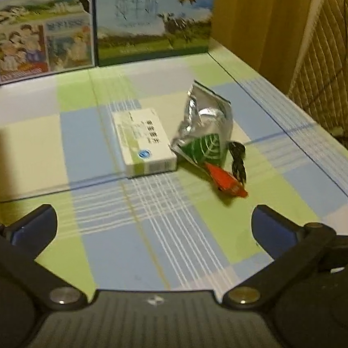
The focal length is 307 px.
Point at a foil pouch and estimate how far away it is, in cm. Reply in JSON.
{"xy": [205, 129], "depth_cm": 43.0}
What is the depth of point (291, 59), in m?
1.080
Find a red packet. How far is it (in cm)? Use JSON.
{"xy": [225, 183], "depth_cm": 35.8}
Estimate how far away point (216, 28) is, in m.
0.864
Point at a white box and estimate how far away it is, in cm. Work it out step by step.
Pixel: (146, 144)
Edges: (119, 148), (167, 134)
Size in pixels = √((167 - 119)² + (148 - 134)²) = 50 px
True size ≈ 7.3 cm
Distance = focal length × true size / size in pixels = 307 × 7.3 / 50 = 44.8 cm
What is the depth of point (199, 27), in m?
0.678
